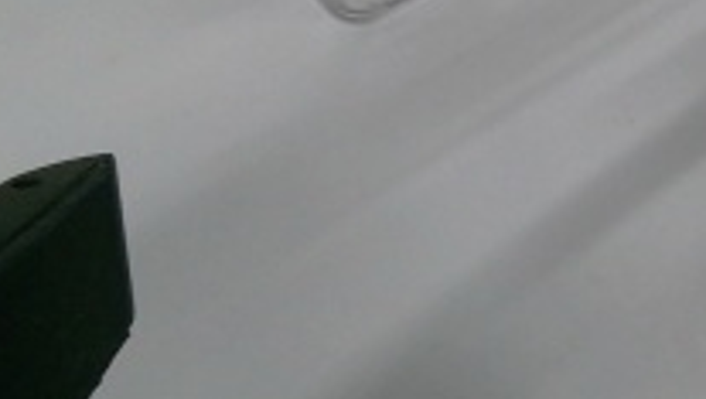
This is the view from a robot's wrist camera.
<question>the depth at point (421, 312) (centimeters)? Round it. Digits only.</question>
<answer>16</answer>
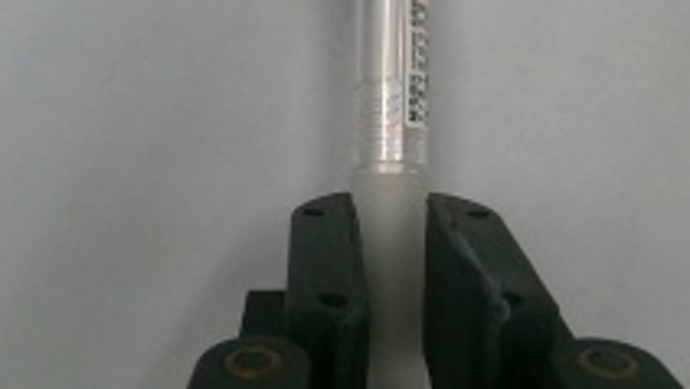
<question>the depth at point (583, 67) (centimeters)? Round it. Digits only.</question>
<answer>13</answer>
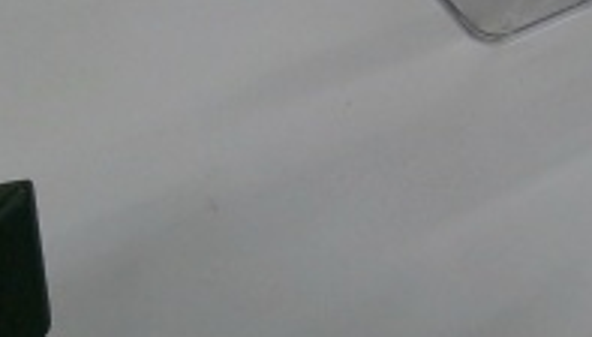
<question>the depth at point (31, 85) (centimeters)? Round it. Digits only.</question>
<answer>18</answer>
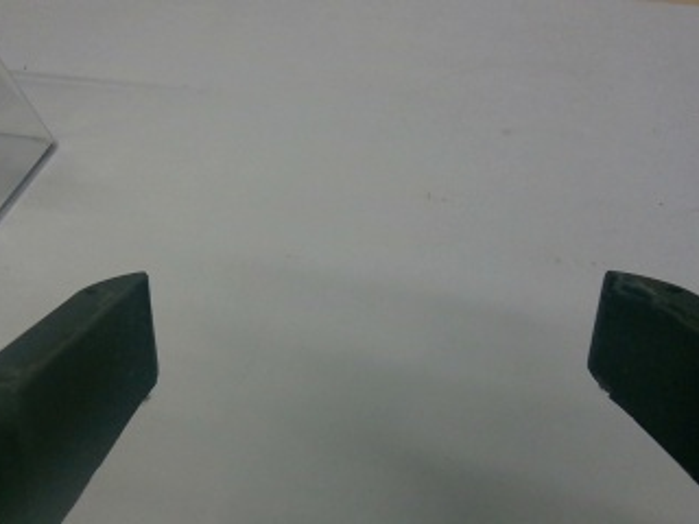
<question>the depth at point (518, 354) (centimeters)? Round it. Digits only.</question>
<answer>15</answer>
